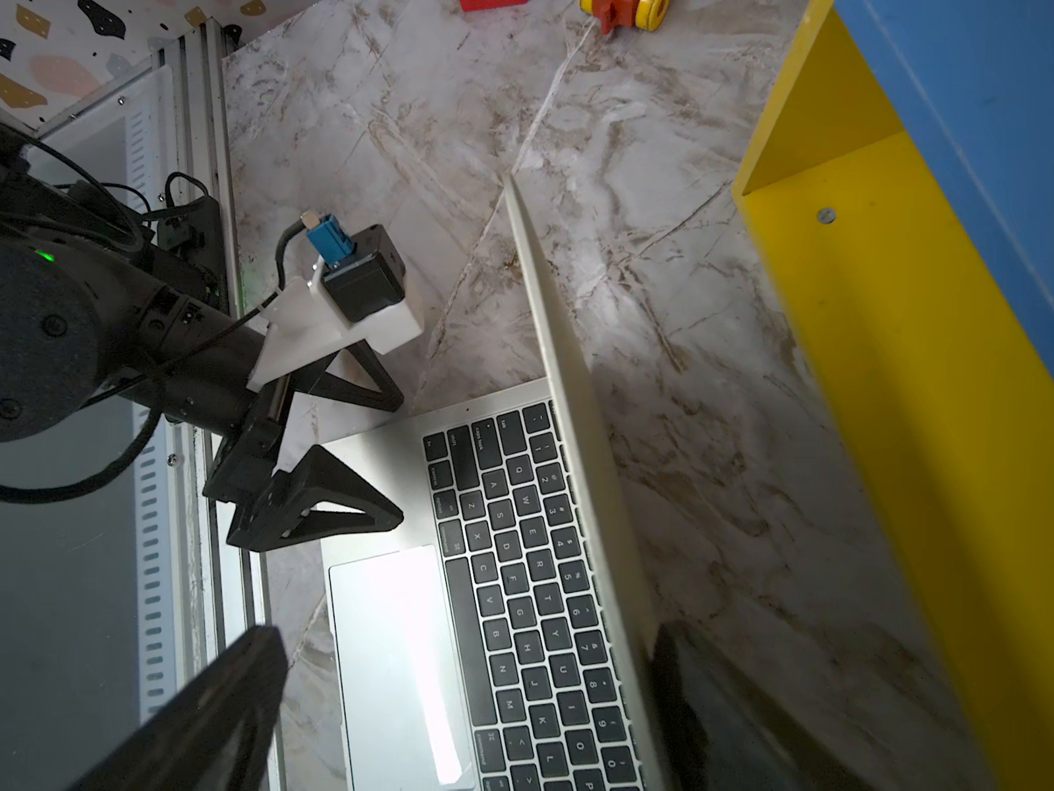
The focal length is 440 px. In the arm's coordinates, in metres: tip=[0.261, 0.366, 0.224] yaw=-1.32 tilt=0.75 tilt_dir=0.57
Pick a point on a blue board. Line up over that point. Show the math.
Blue board: at (990, 72)
Where the gripper would land: (563, 557)
Error right in the picture ~ 0.152 m
Error up in the picture ~ 0.152 m
Picture right, in the arm's axes = (cos(yaw), sin(yaw)) = (cos(-1.32), sin(-1.32)) = (0.248, -0.969)
Picture up, in the arm's axes = (-sin(yaw), cos(yaw)) = (0.969, 0.248)
Move = error right * picture right + error up * picture up = 0.152 * (0.248, -0.969) + 0.152 * (0.969, 0.248) = (0.185, -0.110) m
Goal = tip + move = (0.261, 0.366) + (0.185, -0.110) = (0.446, 0.256) m
Distance to move = sqrt(0.185**2 + (-0.110)**2) = 0.215 m
Already lined up (within 0.02 m)? 0.215 >= 0.02, so no
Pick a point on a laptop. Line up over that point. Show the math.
Laptop: at (494, 624)
Where the gripper would land: (563, 557)
Error right in the picture ~ -0.045 m
Error up in the picture ~ -0.040 m
Picture right, in the arm's axes = (cos(yaw), sin(yaw)) = (cos(-1.32), sin(-1.32)) = (0.248, -0.969)
Picture up, in the arm's axes = (-sin(yaw), cos(yaw)) = (0.969, 0.248)
Move = error right * picture right + error up * picture up = -0.045 * (0.248, -0.969) + (-0.040) * (0.969, 0.248) = (-0.050, 0.034) m
Goal = tip + move = (0.261, 0.366) + (-0.050, 0.034) = (0.211, 0.400) m
Distance to move = sqrt((-0.050)**2 + 0.034**2) = 0.060 m
Already lined up (within 0.02 m)? 0.060 >= 0.02, so no
